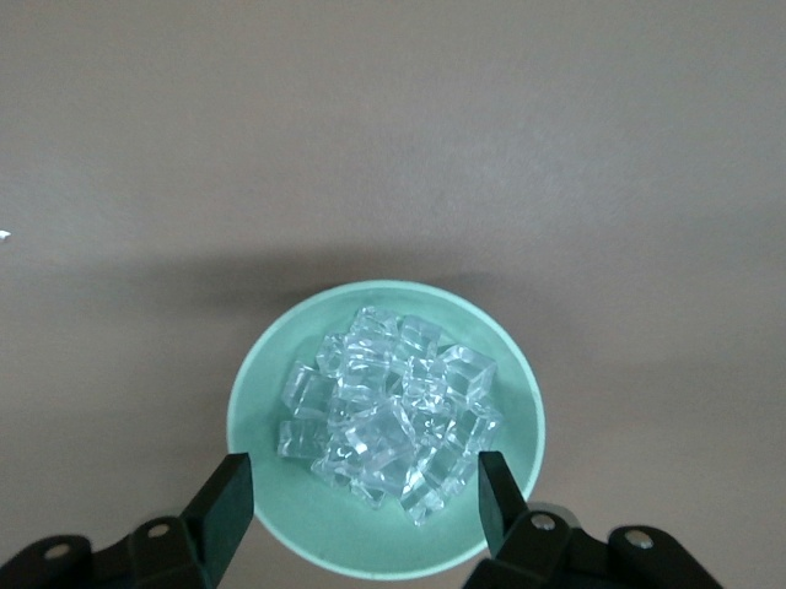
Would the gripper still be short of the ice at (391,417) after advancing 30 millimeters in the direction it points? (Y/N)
Y
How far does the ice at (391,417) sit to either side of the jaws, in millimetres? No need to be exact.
right by 9
